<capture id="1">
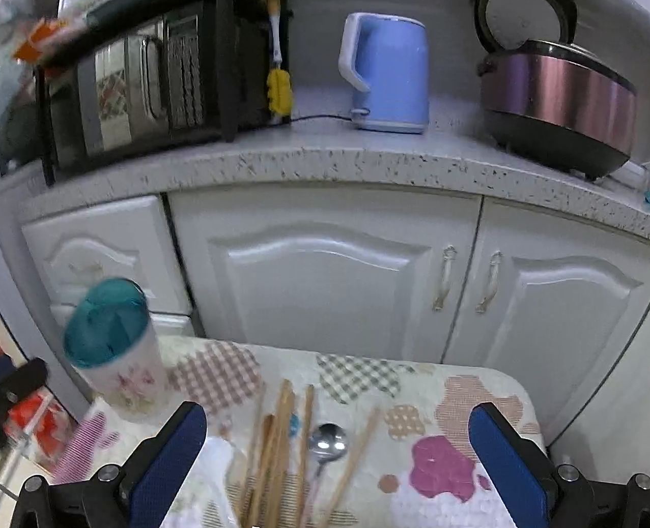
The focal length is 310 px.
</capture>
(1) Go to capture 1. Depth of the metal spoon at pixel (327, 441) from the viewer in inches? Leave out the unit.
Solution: 11.3
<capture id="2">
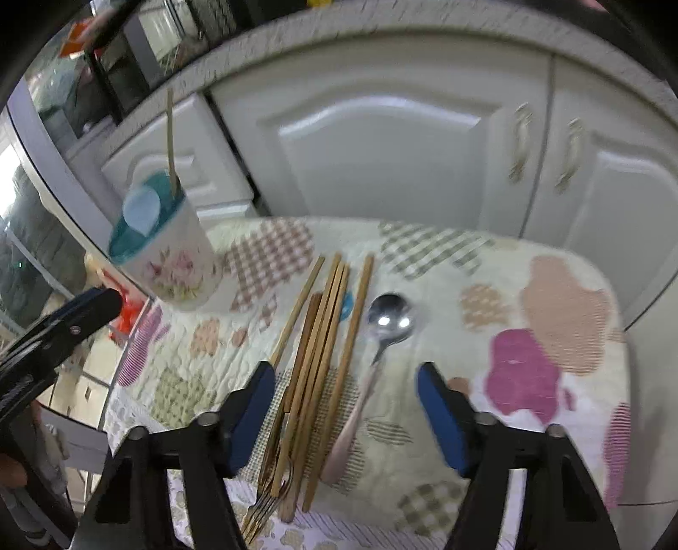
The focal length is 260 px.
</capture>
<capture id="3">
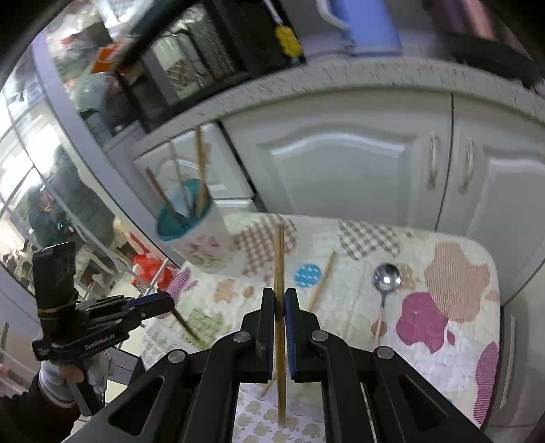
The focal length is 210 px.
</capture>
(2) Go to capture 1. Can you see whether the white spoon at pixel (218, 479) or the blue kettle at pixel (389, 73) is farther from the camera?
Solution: blue kettle
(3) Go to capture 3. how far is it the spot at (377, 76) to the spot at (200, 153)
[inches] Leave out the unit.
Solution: 11.0
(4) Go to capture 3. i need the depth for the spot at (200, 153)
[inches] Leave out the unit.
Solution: 10.8
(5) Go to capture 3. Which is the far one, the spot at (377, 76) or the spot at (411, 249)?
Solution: spot at (411, 249)
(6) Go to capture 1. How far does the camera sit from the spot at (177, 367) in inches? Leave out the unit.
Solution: 15.3
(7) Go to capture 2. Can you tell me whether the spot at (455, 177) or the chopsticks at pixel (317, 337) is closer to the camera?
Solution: chopsticks at pixel (317, 337)
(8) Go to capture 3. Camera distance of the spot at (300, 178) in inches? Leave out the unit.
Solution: 17.4
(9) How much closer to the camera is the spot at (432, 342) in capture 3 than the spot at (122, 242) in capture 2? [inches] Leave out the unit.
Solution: 1.8
